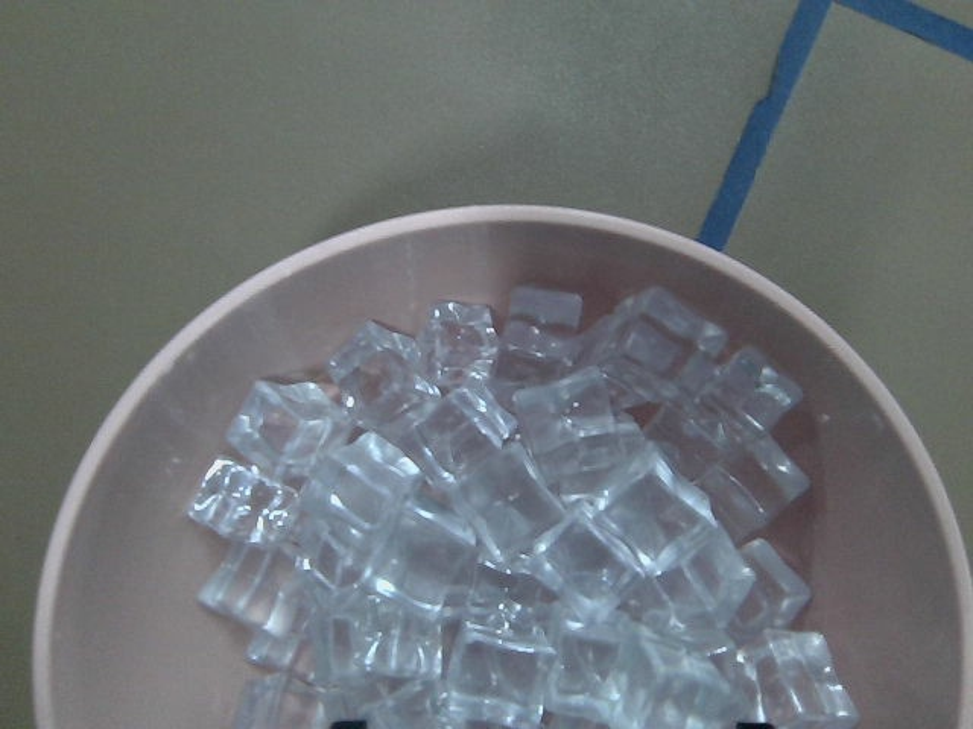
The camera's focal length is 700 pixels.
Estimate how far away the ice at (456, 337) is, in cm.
19.8
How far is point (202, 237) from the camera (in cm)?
24.2
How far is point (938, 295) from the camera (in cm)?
24.2
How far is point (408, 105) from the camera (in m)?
0.240
